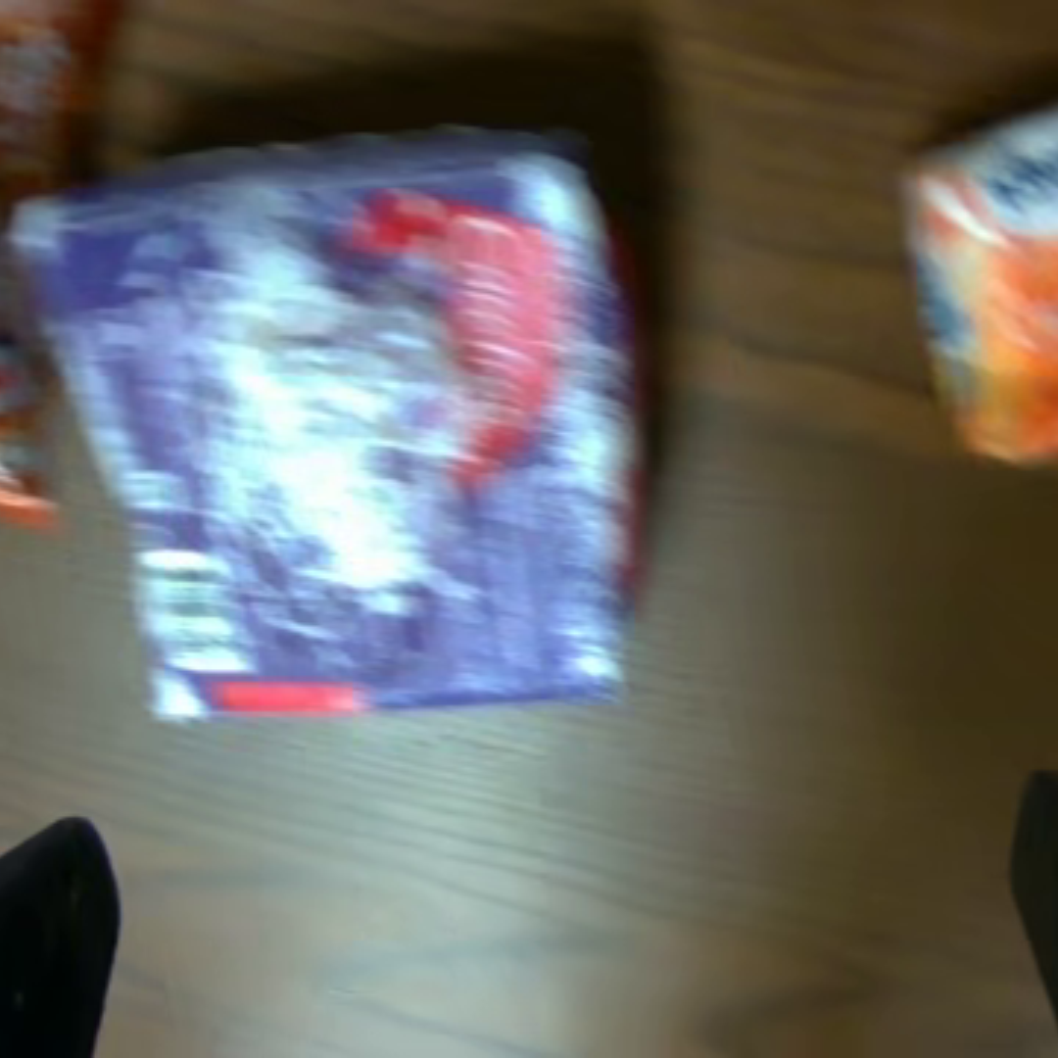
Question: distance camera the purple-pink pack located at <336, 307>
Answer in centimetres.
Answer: Estimated at 18.9 cm.

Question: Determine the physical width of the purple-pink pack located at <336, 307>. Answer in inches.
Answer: Best guess: 4.6 in.

